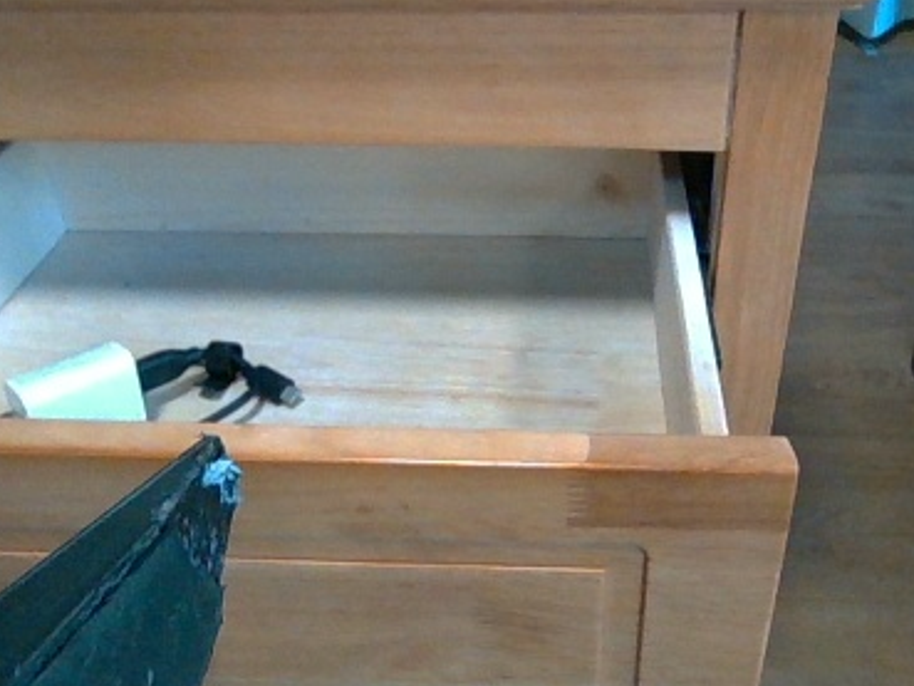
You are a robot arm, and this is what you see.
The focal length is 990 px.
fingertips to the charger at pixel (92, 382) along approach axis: 9 in
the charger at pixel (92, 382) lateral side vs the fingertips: left
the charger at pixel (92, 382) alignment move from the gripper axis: 7 in to the left / 7 in down
